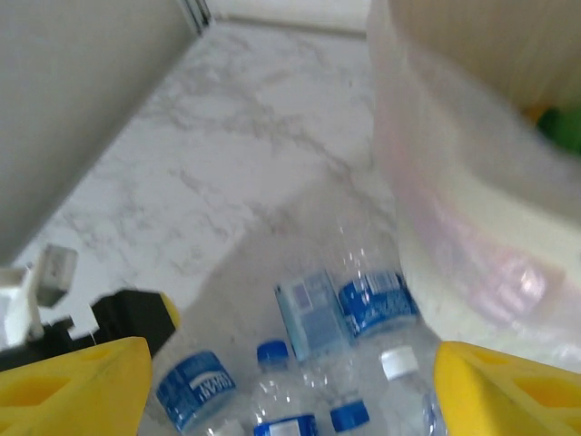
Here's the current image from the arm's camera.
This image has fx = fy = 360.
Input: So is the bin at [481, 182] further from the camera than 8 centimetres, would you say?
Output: Yes
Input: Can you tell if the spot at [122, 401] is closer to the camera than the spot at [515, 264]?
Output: Yes
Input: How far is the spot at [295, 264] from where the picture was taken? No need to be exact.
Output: About 42 centimetres
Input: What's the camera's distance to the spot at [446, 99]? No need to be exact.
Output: About 11 centimetres
